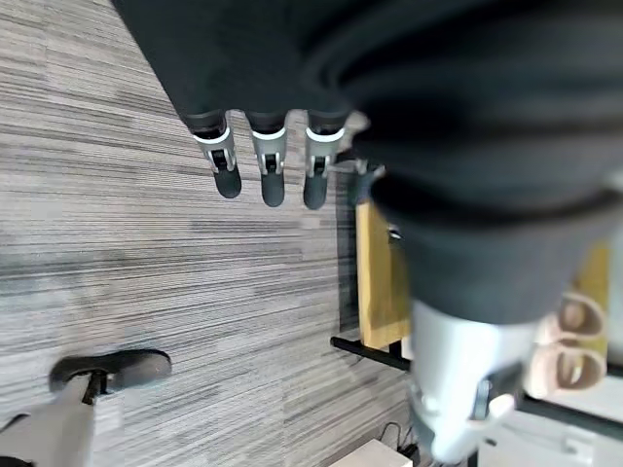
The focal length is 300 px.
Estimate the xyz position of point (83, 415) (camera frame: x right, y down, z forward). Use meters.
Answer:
(-0.294, 0.206, 0.376)

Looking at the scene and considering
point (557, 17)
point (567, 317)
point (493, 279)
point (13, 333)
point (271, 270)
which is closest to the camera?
point (557, 17)

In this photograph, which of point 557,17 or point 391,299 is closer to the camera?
point 557,17

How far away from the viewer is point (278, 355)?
2.464 ft

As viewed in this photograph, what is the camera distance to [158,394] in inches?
22.99

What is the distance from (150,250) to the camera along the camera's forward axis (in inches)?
22.57

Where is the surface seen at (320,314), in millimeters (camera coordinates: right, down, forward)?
(4, 176, 833)

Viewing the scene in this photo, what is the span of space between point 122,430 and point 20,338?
0.23m

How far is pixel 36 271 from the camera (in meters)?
0.47

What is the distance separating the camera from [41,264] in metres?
0.48

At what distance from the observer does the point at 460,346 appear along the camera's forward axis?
0.282 feet

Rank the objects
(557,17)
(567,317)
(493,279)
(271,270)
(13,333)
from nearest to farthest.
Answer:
(557,17) → (493,279) → (13,333) → (567,317) → (271,270)

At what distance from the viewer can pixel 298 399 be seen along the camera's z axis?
0.79m

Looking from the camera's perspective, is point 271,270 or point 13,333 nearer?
point 13,333

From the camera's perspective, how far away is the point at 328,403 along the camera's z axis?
0.85 meters

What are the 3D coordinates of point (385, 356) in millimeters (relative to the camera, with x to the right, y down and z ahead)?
(160, 254, 728)

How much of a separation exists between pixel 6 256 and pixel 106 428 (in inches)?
12.97

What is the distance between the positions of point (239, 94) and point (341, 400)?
93.9 cm

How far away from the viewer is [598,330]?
1.835 ft

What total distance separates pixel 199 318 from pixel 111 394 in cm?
18.9

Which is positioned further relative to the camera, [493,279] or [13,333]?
[13,333]

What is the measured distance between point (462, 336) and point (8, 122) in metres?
0.66

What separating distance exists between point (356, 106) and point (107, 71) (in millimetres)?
652
